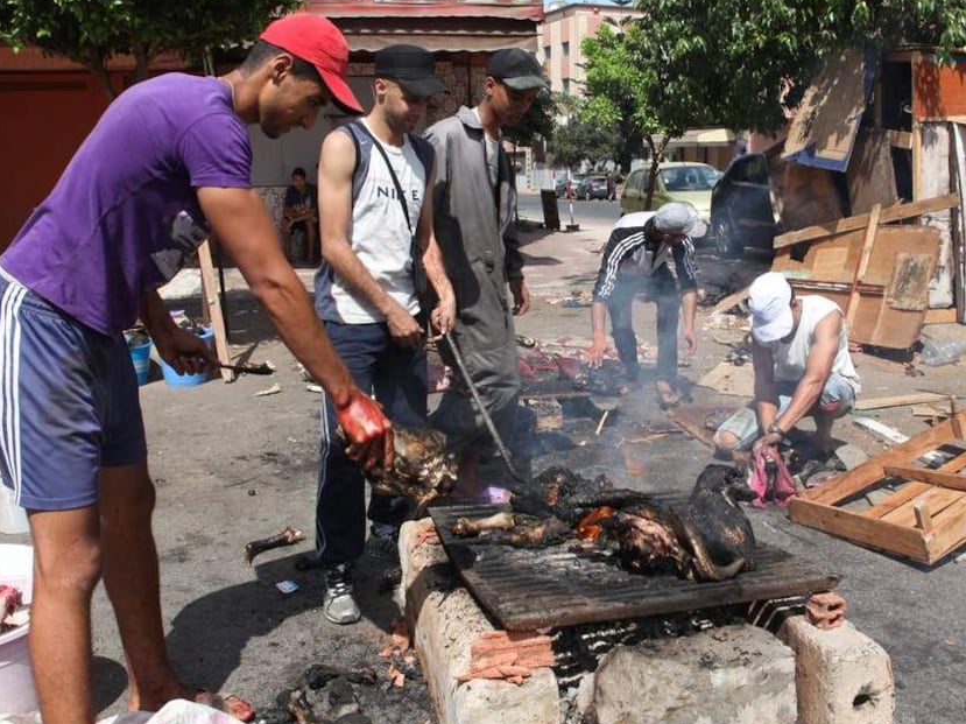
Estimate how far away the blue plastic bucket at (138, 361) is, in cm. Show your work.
Opposite edges: (138, 343), (146, 384)
Physical size ≈ 33.7 cm
Size in pixels = √((146 - 138)² + (384 - 343)²) = 42 px
Focal length ≈ 970 px
Depth = focal length × physical size / size in pixels = 970 × 33.7 / 42 = 778.3 cm
